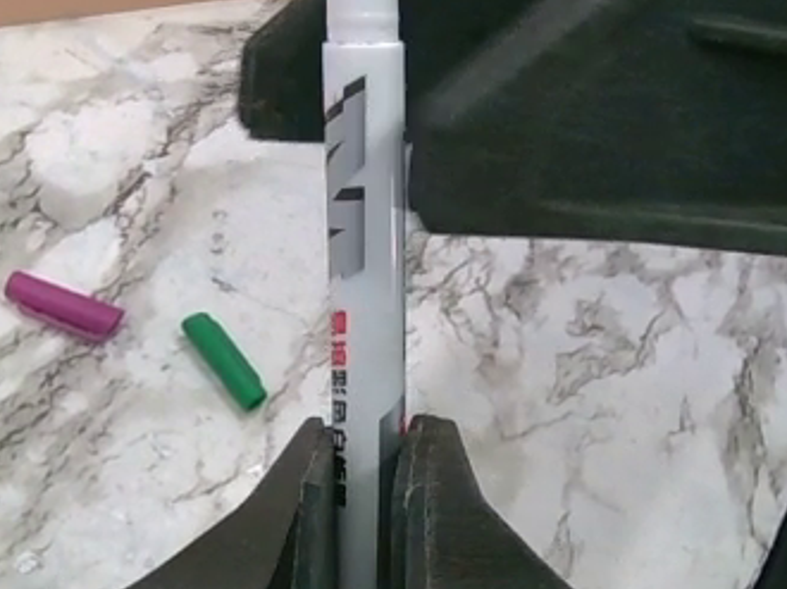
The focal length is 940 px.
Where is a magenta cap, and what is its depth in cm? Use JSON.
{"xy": [39, 299], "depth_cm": 33.8}
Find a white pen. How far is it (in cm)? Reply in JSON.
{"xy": [361, 56], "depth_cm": 10.9}
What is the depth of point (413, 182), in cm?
9.4
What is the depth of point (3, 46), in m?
0.408
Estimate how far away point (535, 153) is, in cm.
9.8
